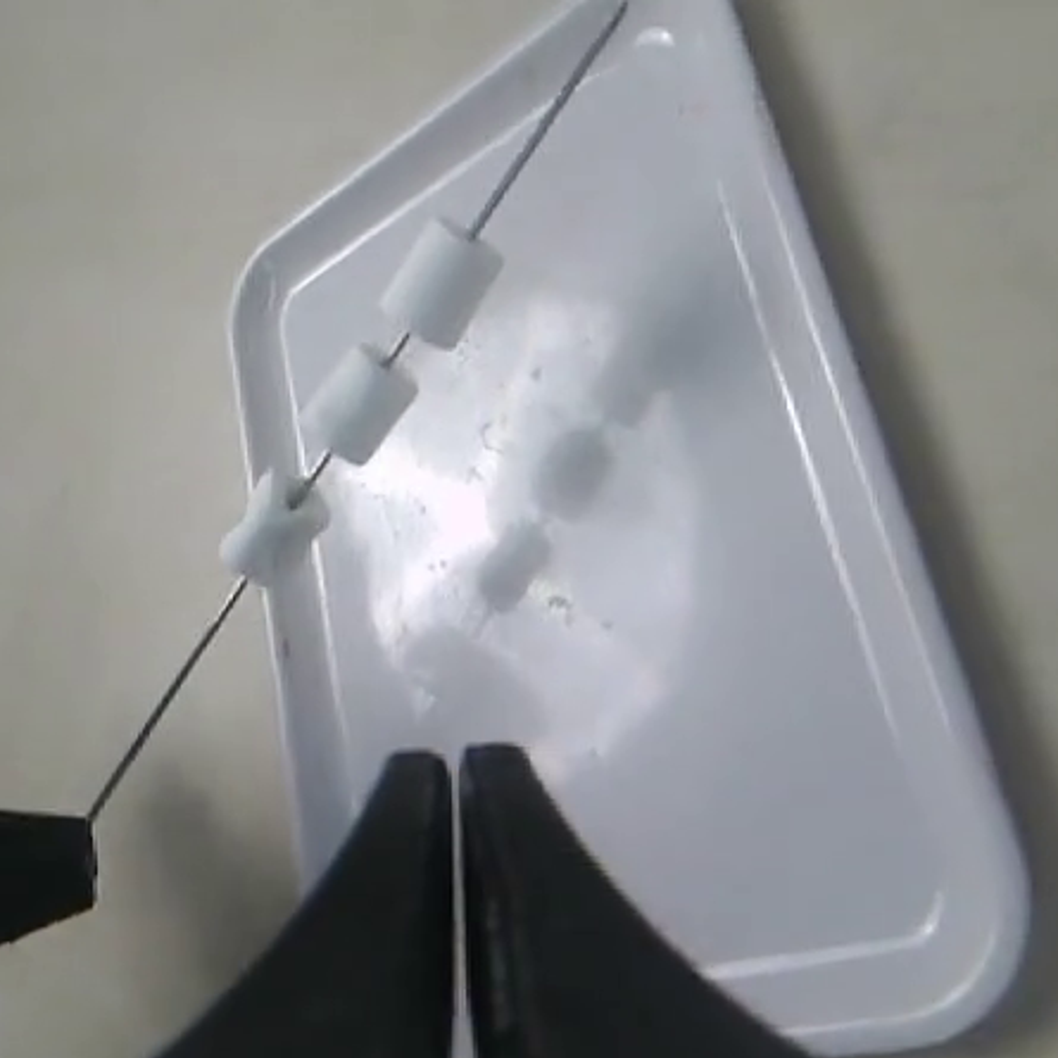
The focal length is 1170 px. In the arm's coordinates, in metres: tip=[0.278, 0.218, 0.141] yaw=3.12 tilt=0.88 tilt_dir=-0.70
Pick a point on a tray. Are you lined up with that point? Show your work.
Tray: pixel (828, 714)
Going straight down, the gripper lands at: (960, 786)
Gap right in the image ~ -0.027 m
Gap up in the image ~ 0.012 m
Image right, in the arm's axes = (cos(yaw), sin(yaw)) = (cos(3.12), sin(3.12)) = (-1.000, 0.022)
Image up, in the arm's axes = (-sin(yaw), cos(yaw)) = (-0.022, -1.000)
Move = gap right * image right + gap up * image up = -0.027 * (-1.000, 0.022) + 0.012 * (-0.022, -1.000) = (0.027, -0.013) m
New position = tip + move = (0.278, 0.218) + (0.027, -0.013) = (0.305, 0.205) m
Length of the move = sqrt(0.027**2 + (-0.013)**2) = 0.030 m
Lined up (within 0.02 m)? 0.030 >= 0.02, so no
